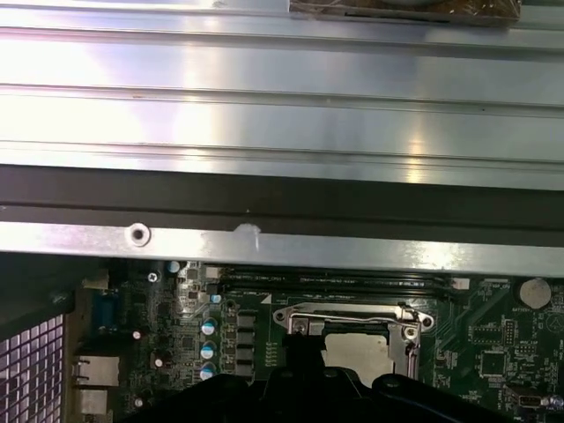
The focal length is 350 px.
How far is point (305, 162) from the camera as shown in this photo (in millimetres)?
250

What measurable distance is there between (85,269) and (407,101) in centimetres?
23.0

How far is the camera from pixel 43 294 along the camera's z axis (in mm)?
149

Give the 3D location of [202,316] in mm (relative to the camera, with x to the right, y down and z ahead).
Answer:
(-52, 66, 226)

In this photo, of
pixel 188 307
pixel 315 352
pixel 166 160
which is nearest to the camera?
pixel 315 352

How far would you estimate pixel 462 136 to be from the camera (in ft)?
0.82

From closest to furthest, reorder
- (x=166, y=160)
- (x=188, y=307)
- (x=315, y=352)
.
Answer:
(x=315, y=352) < (x=188, y=307) < (x=166, y=160)

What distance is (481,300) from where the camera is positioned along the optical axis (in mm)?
227

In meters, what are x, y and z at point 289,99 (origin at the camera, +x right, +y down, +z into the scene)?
(0.005, -0.083, 0.248)

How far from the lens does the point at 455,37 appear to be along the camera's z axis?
247 mm

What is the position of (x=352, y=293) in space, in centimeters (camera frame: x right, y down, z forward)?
(4.6, 5.0, 22.5)

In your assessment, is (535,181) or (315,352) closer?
(315,352)

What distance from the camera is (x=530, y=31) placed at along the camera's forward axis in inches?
9.68

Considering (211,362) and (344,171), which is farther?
(344,171)

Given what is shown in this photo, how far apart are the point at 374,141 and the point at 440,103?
55 millimetres

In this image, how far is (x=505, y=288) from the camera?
22.7cm

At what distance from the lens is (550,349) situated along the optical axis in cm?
22.8

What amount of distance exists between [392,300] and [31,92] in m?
0.28

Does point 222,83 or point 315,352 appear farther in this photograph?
point 222,83

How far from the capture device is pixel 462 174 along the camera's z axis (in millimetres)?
249

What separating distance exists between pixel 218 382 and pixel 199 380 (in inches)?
5.37

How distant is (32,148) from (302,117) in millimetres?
188

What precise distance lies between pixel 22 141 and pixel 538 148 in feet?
1.19
